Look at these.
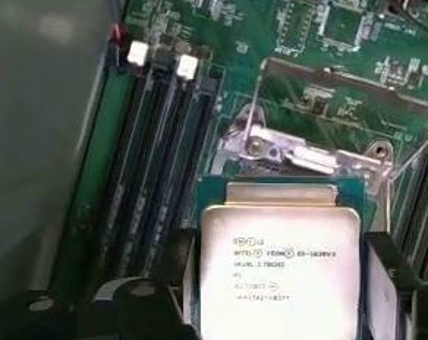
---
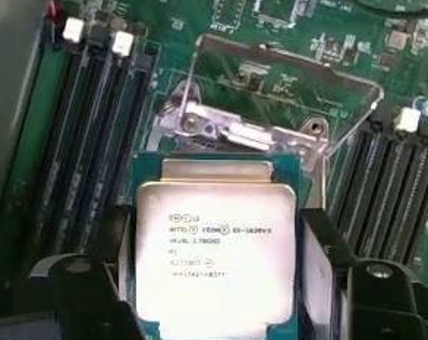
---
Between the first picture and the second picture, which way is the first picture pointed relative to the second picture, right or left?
left
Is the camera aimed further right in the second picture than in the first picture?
yes
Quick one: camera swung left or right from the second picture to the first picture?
left
